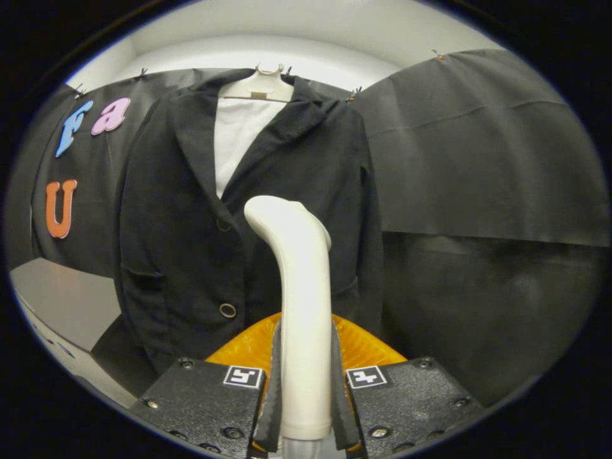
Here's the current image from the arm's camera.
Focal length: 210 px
measured depth of the spot at pixel (458, 206):
0.393 m
the dark jacket at pixel (183, 211) camera depth:
0.218 m
the white shirt at pixel (238, 137) distance from lens:
0.245 m
estimated depth of the spot at pixel (269, 147):
0.227 m
real distance the white shirt at pixel (238, 137) to the dark jacket at pixel (183, 211):
0.134 m
depth of the spot at pixel (196, 97):
0.218 m
depth of the spot at pixel (238, 203):
0.226 m
